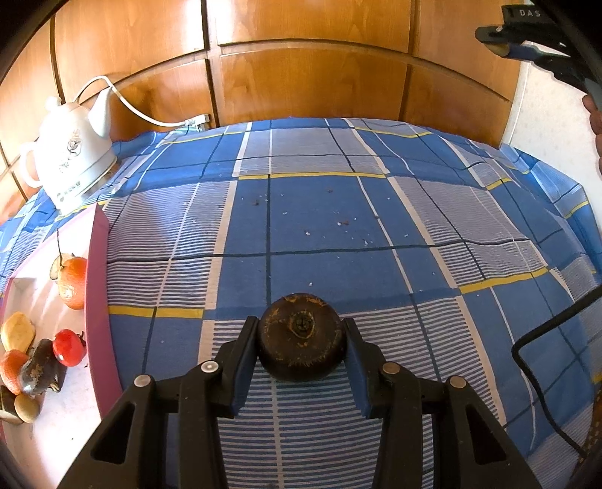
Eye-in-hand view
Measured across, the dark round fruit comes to 4 cm.
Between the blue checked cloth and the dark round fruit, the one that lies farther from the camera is the blue checked cloth.
